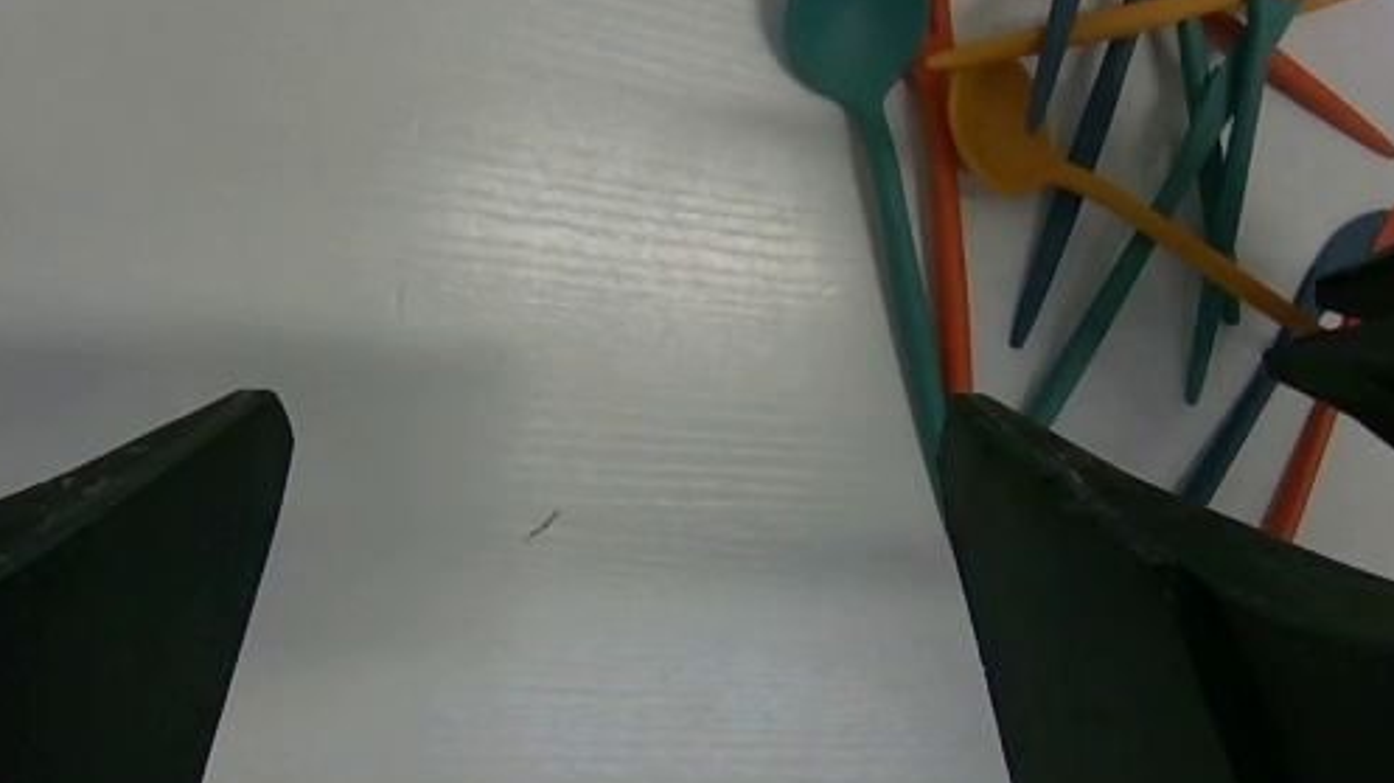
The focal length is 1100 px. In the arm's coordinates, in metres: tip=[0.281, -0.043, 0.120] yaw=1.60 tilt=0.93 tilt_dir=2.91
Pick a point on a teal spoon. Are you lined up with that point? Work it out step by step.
Teal spoon: at (856, 7)
Going straight down, the gripper lands at: (457, 361)
Error right in the image ≈ 0.103 m
Error up in the image ≈ 0.092 m
Image right, in the arm's axes = (cos(yaw), sin(yaw)) = (cos(1.60), sin(1.60)) = (-0.029, 1.000)
Image up, in the arm's axes = (-sin(yaw), cos(yaw)) = (-1.000, -0.029)
Move = error right × image right + error up × image up = 0.103 × (-0.029, 1.000) + 0.092 × (-1.000, -0.029) = (-0.095, 0.100) m
Goal = tip + move = (0.281, -0.043) + (-0.095, 0.100) = (0.186, 0.057) m
Distance to move = √((-0.095)² + 0.100²) = 0.138 m
Lined up (within 0.02 m)? 0.138 ≥ 0.02, so no
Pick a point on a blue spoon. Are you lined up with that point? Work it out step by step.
Blue spoon: at (1350, 237)
Going straight down, the gripper lands at: (457, 361)
Error right in the image ≈ 0.297 m
Error up in the image ≈ 0.034 m
Image right, in the arm's axes = (cos(yaw), sin(yaw)) = (cos(1.60), sin(1.60)) = (-0.029, 1.000)
Image up, in the arm's axes = (-sin(yaw), cos(yaw)) = (-1.000, -0.029)
Move = error right × image right + error up × image up = 0.297 × (-0.029, 1.000) + 0.034 × (-1.000, -0.029) = (-0.043, 0.296) m
Goal = tip + move = (0.281, -0.043) + (-0.043, 0.296) = (0.238, 0.253) m
Distance to move = √((-0.043)² + 0.296²) = 0.299 m
Lined up (within 0.02 m)? 0.299 ≥ 0.02, so no
